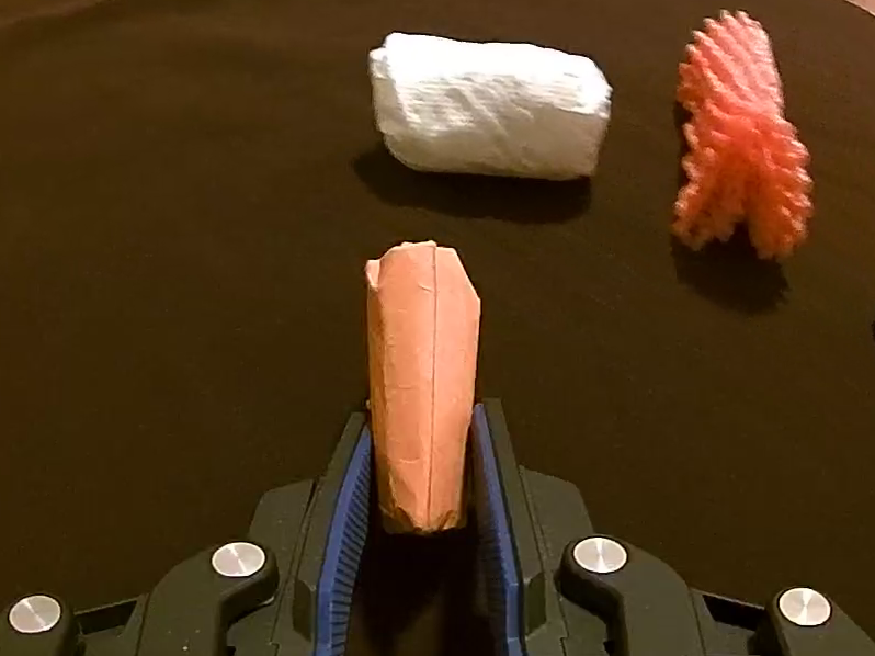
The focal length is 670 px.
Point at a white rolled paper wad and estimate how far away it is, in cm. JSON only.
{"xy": [488, 121], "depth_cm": 17.6}
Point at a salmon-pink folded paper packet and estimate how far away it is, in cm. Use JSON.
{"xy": [425, 384], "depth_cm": 10.9}
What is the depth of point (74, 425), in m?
0.13
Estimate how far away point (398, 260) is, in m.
0.12
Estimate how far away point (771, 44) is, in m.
0.28
